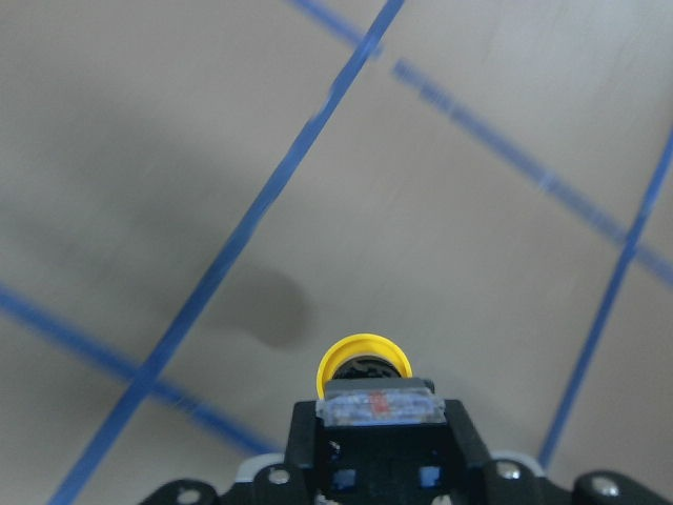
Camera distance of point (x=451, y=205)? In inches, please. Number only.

13.9

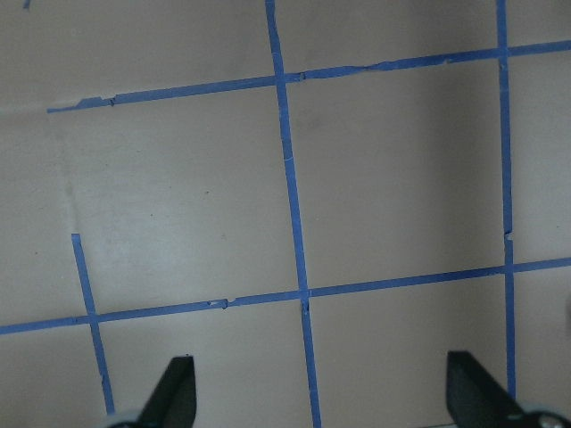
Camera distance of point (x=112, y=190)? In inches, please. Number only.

17.9

